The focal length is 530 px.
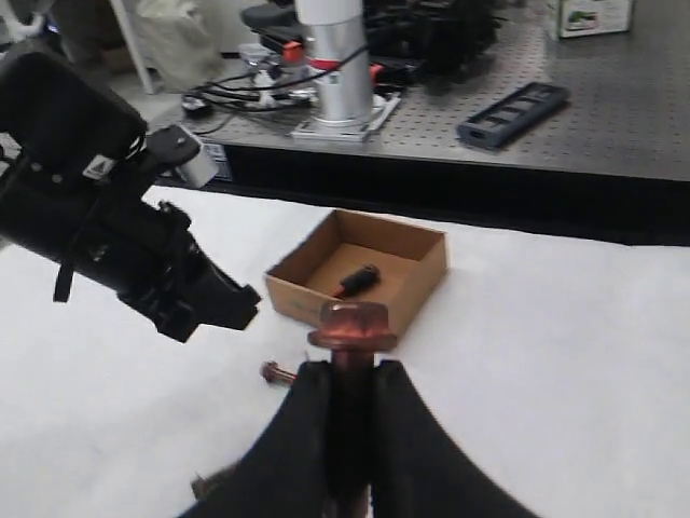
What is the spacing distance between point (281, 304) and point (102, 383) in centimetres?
19.8

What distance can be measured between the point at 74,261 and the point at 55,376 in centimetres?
31.4

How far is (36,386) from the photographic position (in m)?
0.561

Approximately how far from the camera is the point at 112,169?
1.068ft

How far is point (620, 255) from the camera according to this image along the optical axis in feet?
1.941

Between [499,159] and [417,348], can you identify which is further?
[499,159]

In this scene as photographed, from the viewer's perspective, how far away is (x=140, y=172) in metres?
0.335

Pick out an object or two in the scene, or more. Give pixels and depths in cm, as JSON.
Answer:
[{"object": "bolt", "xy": [350, 324], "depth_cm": 10.8}, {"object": "cardboard box", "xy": [415, 270], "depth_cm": 54.0}]

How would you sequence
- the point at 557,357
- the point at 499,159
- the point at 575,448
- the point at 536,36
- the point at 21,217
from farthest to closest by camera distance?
1. the point at 536,36
2. the point at 499,159
3. the point at 557,357
4. the point at 575,448
5. the point at 21,217

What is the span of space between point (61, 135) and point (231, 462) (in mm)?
295

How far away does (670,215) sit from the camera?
66.3 centimetres

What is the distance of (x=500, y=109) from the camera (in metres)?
0.840

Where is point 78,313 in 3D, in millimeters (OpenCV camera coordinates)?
(-336, 96, 654)

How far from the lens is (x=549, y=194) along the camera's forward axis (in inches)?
27.89

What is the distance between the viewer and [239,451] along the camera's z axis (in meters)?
0.455

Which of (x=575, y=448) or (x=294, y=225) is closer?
(x=575, y=448)

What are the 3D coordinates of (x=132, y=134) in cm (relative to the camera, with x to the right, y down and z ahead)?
(-13.0, -6.0, 31.6)

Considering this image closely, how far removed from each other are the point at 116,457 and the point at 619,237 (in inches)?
24.37
